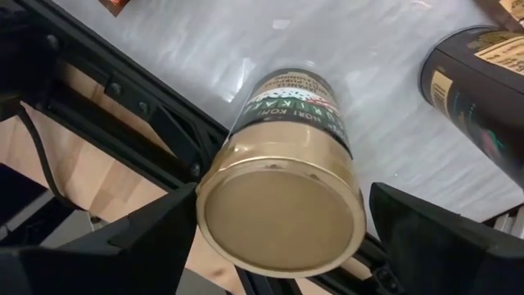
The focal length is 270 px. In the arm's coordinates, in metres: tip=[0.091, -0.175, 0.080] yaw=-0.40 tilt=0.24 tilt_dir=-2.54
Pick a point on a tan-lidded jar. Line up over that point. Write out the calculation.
Tan-lidded jar: pixel (282, 208)
Where the gripper would land: (288, 196)
Gap right in the picture ≈ -0.002 m
Gap up in the picture ≈ 0.009 m (as if seen from straight overhead; perspective puts the point's pixel below the landing spot)
Picture right, in the arm's axes = (cos(yaw), sin(yaw)) = (cos(-0.40), sin(-0.40)) = (0.921, -0.389)
Picture up, in the arm's axes = (-sin(yaw), cos(yaw)) = (0.389, 0.921)
Move = gap right · picture right + gap up · picture up = -0.002 · (0.921, -0.389) + 0.009 · (0.389, 0.921) = (0.002, 0.009) m
New position = tip + move = (0.091, -0.175) + (0.002, 0.009) = (0.093, -0.166) m
Length of the move = √(0.002² + 0.009²) = 0.009 m
Already lined up (within 0.02 m)? 0.009 < 0.02, so yes
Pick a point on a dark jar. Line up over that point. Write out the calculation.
Dark jar: pixel (479, 82)
Where the gripper would land: (288, 196)
Gap right in the picture ≈ 0.076 m
Gap up in the picture ≈ 0.040 m
Picture right, in the arm's axes = (cos(yaw), sin(yaw)) = (cos(-0.40), sin(-0.40)) = (0.921, -0.389)
Picture up, in the arm's axes = (-sin(yaw), cos(yaw)) = (0.389, 0.921)
Move = gap right · picture right + gap up · picture up = 0.076 · (0.921, -0.389) + 0.040 · (0.389, 0.921) = (0.086, 0.007) m
New position = tip + move = (0.091, -0.175) + (0.086, 0.007) = (0.177, -0.168) m
Length of the move = √(0.086² + 0.007²) = 0.086 m
Already lined up (within 0.02 m)? 0.086 ≥ 0.02, so no
